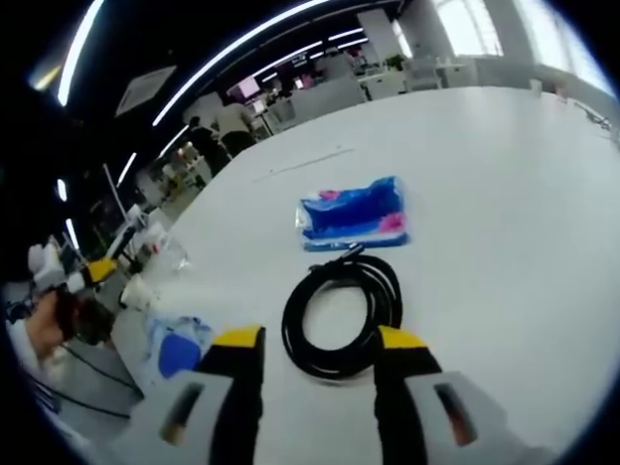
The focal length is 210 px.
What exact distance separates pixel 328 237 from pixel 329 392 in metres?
0.173

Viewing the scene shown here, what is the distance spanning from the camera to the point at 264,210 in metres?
0.401

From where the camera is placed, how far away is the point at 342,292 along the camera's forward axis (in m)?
0.194

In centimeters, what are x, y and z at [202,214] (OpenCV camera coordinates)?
(-34.7, -6.1, 60.6)

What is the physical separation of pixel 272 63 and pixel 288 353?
5.663 meters

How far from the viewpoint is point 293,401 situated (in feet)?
0.428

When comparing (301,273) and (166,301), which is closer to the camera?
(301,273)

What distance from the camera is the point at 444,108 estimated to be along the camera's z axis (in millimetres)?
439

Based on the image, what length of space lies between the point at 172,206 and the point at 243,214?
521.3 cm

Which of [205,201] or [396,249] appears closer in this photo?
[396,249]

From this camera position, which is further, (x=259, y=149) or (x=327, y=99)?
(x=327, y=99)

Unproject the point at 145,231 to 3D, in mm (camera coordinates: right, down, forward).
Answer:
(-339, -6, 331)

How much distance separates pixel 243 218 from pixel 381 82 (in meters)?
2.913

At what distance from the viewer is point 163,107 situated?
10.629 feet

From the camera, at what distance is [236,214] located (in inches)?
18.04

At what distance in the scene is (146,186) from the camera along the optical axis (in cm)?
421.5

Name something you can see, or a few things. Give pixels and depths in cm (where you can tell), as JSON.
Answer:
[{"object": "coiled black cable", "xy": [342, 315]}, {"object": "blue snack packet", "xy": [354, 214], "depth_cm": 24.6}]

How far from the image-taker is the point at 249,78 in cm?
266.2
